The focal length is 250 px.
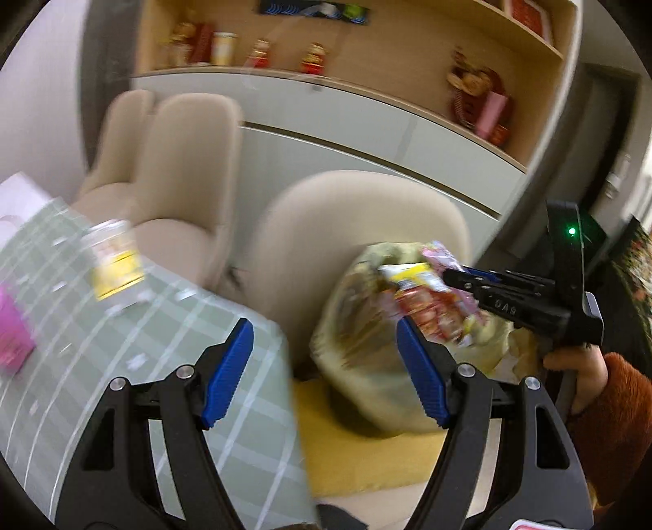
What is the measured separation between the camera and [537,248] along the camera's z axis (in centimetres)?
123.9

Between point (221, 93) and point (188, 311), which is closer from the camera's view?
point (188, 311)

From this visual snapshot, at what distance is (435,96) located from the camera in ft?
2.483

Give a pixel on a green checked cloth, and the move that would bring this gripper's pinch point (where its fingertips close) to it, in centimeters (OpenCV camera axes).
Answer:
[122,367], offset (-19.9, 7.2, 4.1)

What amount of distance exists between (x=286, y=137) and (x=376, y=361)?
29.91 inches

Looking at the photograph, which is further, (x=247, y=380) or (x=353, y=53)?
(x=353, y=53)

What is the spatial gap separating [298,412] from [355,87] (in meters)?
0.822

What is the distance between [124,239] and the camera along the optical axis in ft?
0.703

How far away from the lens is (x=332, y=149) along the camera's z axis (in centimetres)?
75.1

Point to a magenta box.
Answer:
(12, 330)

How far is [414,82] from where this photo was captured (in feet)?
2.453

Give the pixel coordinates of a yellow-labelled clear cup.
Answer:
(114, 261)

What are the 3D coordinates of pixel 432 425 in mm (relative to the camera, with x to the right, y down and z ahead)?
(102, 154, 181)

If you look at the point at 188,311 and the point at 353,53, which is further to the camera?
the point at 353,53

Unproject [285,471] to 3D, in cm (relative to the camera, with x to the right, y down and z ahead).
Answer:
(-3.2, 17.7, 15.2)

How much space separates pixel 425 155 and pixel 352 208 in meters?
0.523

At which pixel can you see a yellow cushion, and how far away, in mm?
(359,457), 326 mm

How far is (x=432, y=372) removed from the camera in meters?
0.075

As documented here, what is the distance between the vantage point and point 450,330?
211 millimetres

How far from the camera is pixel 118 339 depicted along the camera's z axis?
18.9 centimetres

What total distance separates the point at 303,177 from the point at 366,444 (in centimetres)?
79.7

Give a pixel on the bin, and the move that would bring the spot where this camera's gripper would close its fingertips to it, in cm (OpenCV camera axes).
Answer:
[367, 359], offset (4.4, 6.3, 10.1)
